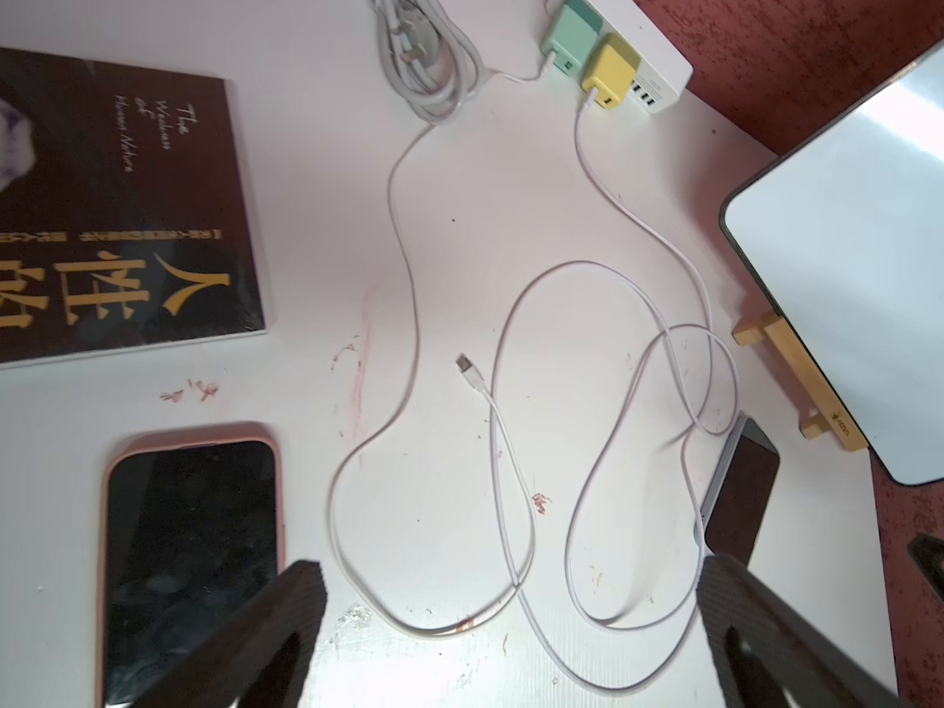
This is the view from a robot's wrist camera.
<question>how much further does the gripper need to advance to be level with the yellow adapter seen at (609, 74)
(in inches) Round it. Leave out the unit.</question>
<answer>16</answer>
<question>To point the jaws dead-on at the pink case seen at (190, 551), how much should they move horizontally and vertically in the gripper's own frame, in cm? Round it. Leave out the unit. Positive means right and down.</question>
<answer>-17, 9</answer>
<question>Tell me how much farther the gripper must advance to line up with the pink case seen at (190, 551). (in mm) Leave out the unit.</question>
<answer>76</answer>
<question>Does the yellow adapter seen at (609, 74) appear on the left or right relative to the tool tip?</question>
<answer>right</answer>
